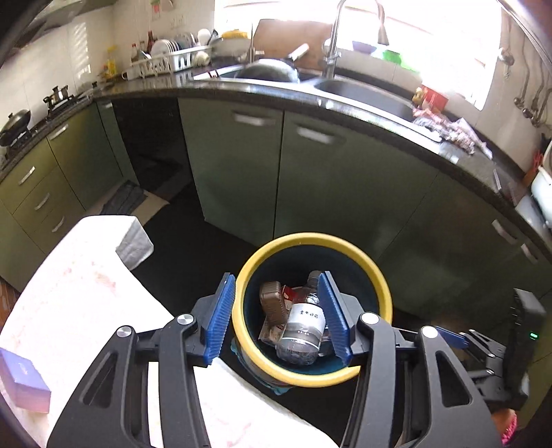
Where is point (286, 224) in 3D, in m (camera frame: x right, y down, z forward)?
(0.045, -0.010, 0.784)

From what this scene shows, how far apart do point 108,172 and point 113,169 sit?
49 millimetres

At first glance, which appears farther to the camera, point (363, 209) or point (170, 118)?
point (170, 118)

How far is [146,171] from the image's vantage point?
104.1cm

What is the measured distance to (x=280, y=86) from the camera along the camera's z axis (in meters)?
0.478

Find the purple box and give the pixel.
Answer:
[22, 384]

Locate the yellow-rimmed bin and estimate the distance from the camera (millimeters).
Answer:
(311,240), 337 millimeters

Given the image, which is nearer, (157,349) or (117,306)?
(157,349)

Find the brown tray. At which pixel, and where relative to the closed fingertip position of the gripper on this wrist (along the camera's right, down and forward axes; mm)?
[273,302], offset (-1, 80, 184)

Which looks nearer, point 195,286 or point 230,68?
point 230,68

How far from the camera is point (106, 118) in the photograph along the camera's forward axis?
849 millimetres

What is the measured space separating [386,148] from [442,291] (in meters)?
0.612

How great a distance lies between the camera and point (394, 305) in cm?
82.0

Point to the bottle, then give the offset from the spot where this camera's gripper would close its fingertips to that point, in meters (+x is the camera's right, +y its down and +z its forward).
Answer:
(304, 327), offset (0.045, 0.116, 0.161)

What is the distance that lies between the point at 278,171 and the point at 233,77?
1.301 feet

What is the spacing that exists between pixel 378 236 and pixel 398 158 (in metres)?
0.273

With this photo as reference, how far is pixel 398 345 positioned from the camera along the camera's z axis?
0.207 ft

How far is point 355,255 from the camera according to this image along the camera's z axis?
12.69 inches

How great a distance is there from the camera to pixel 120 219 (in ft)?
1.138

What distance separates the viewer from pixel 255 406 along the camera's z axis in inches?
6.17

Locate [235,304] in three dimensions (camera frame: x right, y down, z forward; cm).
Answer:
(-5.1, 10.1, 26.4)
